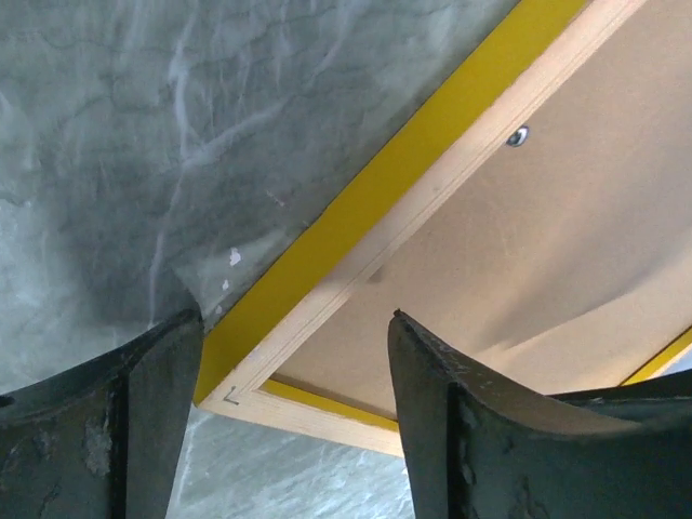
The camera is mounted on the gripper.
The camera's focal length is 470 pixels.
How far would the fingers have to move in a straight line to touch the brown backing board at (597, 237) in centimeters?
14.5 cm
